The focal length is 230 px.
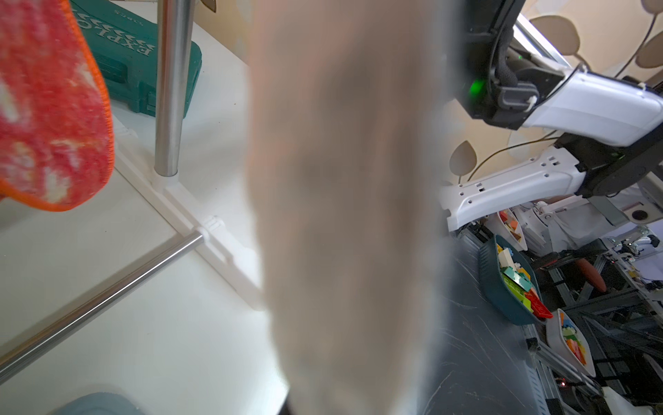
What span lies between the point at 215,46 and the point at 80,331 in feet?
2.039

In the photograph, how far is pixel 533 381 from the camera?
1.727 ft

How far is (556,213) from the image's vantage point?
107.6 centimetres

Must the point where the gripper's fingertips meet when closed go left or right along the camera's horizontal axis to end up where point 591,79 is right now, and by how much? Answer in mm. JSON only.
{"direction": "right", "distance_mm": 280}

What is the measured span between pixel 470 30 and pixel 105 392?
42.5cm

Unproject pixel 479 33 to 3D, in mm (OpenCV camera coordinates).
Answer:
(127, -139, 197)

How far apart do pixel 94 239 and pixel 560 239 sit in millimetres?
1609

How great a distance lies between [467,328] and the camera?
50.5cm

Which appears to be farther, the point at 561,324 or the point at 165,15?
the point at 561,324

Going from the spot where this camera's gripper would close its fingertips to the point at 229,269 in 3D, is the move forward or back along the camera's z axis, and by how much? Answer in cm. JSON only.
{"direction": "forward", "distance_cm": 18.6}

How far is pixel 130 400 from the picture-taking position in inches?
8.00

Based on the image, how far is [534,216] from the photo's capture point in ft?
3.689

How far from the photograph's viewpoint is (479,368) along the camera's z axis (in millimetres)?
457

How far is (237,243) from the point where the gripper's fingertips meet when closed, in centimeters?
22.7

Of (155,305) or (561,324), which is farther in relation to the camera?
(561,324)

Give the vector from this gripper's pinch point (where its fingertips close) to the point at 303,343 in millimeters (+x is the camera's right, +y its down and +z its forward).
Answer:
(-18, 32, 53)

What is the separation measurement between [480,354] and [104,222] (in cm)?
66.7

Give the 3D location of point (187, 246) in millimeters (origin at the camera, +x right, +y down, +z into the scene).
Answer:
(-175, 45, 281)

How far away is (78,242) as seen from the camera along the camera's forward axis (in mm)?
243

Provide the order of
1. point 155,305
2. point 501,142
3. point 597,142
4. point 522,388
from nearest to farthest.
point 155,305 < point 597,142 < point 522,388 < point 501,142

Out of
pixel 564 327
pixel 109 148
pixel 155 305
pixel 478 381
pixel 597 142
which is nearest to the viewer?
pixel 109 148

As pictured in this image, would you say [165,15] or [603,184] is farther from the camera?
[603,184]

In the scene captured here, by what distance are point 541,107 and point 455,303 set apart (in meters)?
0.424

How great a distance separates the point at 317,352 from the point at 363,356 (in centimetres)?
8.2

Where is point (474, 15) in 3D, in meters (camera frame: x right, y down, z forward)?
(0.117, -0.146, 0.189)

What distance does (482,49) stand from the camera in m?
0.205

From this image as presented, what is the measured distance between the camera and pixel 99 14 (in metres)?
0.360
